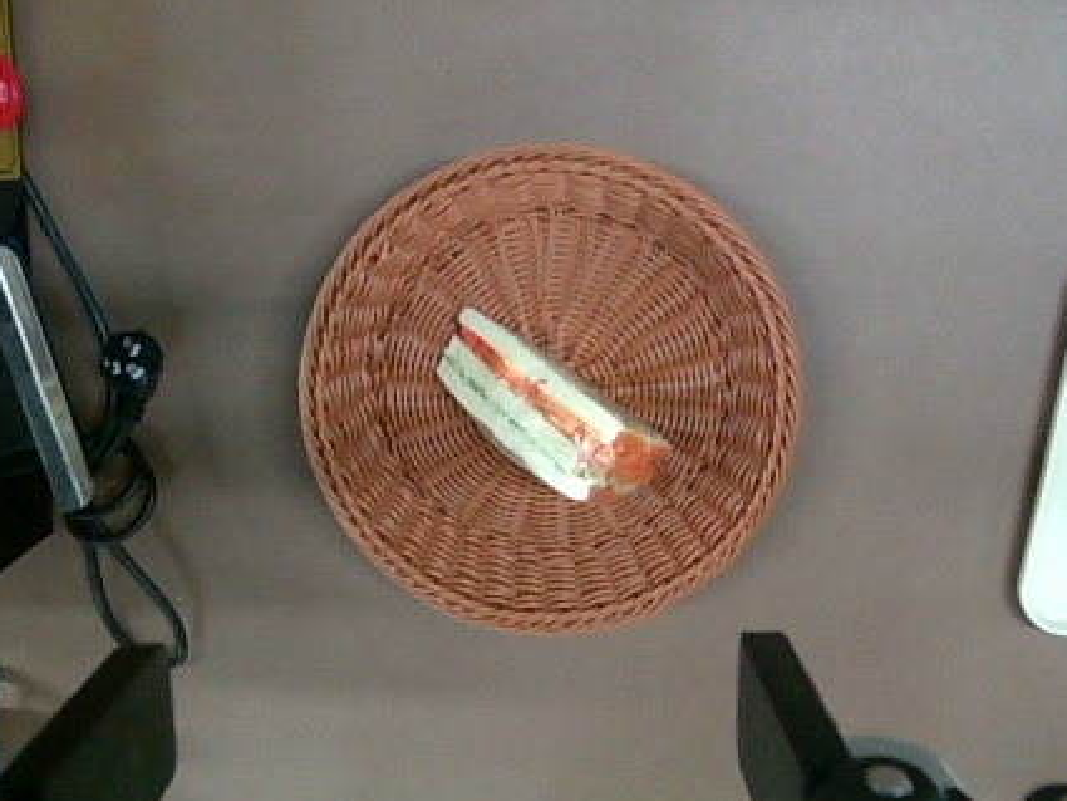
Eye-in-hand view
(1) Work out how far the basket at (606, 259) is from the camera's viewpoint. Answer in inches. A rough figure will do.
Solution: 23 inches
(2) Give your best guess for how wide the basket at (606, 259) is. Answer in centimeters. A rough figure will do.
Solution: 29 centimeters
